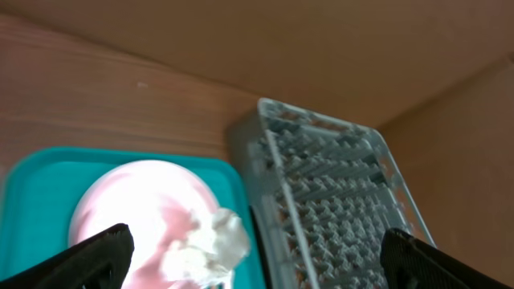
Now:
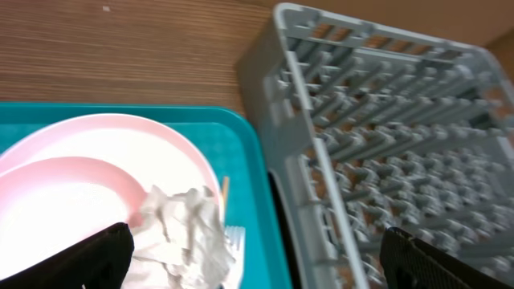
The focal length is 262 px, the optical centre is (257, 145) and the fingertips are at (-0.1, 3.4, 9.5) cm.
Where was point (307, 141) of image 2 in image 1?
[278, 186]
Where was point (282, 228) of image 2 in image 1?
[258, 243]
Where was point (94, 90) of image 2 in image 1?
[136, 142]
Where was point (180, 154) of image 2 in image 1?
[197, 190]
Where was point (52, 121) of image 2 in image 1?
[121, 163]
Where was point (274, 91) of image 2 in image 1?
[255, 152]
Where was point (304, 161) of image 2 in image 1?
[273, 199]
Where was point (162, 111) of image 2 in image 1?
[184, 160]
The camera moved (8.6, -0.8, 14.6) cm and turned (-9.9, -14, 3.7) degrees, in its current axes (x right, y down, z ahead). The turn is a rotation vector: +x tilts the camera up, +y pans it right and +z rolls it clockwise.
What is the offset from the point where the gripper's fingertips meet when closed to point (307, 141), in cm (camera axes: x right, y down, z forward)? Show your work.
In image 1: (278, 186)
Lens distortion: small
Corrected for the turn = (278, 186) rotated by (9.9, 14, -3.7) degrees = (346, 138)
Shift in x = 346 − 307 = 39 px
Pixels from centre = 346 − 257 = 89 px
Depth = (focal length × move right − pixels from centre × move ahead) ÷ shift = (262 × 8.6 − 89 × 14.6) ÷ 39 = (2253.2 − 1299.4) ÷ 39 = 953.8 ÷ 39 = 24.5 cm
Right of the camera = (x − centre x) × depth ÷ focal length = (307 − 257) × 24.5 ÷ 262 = 4.7 cm
Down from the camera = (y − centre y) × depth ÷ focal length = (141 − 145) × 24.5 ÷ 262 = -0.4 cm
From the fingertips = (right, down, depth) − fingertips = (4.7, -0.4, 24.5) − (-0.1, 3.4, 9.5) = (4.8, -3.8, 15.0) cm
Between the fingers? no
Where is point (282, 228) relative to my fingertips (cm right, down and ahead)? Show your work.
In image 1: (258, 243)
Lens distortion: small
Corrected for the turn = (258, 243) rotated by (9.9, 14, -3.7) degrees = (327, 194)
Shift in x = 327 − 282 = 45 px
Pixels from centre = 327 − 257 = 70 px
Depth = (focal length × move right − pixels from centre × move ahead) ÷ shift = (262 × 8.6 − 70 × 14.6) ÷ 45 = (2253.2 − 1022) ÷ 45 = 1231.2 ÷ 45 = 27.4 cm
Right of the camera = (x − centre x) × depth ÷ focal length = (282 − 257) × 27.4 ÷ 262 = 2.6 cm
Down from the camera = (y − centre y) × depth ÷ focal length = (228 − 145) × 27.4 ÷ 262 = 8.7 cm
From the fingertips = (right, down, depth) − fingertips = (2.6, 8.7, 27.4) − (-0.1, 3.4, 9.5) = (2.7, 5.3, 17.9) cm
Between the fingers? no
